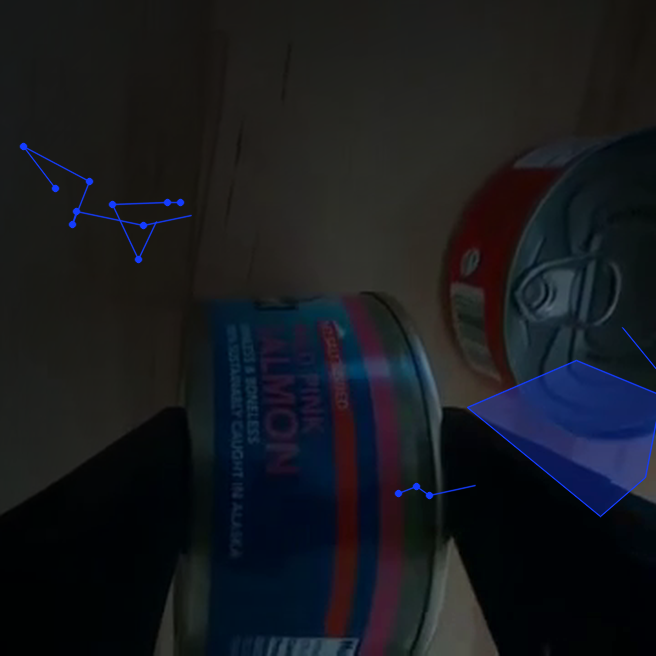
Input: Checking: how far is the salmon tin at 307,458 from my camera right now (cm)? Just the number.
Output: 9.7
